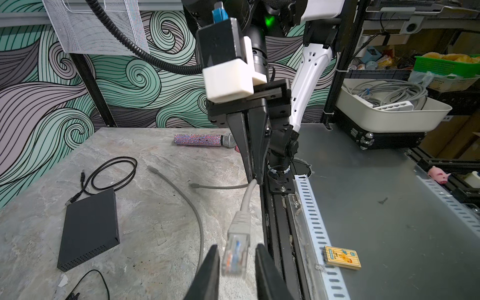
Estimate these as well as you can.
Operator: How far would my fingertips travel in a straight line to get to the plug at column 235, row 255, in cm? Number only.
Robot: 1.3
